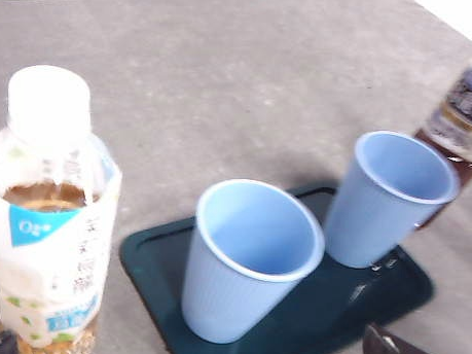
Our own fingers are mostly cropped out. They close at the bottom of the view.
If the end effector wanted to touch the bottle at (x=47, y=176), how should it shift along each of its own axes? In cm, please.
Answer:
left by 6.1 cm, then up by 2.4 cm, then forward by 8.4 cm
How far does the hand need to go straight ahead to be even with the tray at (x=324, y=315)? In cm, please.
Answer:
around 24.1 cm
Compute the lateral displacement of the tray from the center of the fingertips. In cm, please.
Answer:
right by 11.1 cm
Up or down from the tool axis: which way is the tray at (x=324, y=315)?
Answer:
down
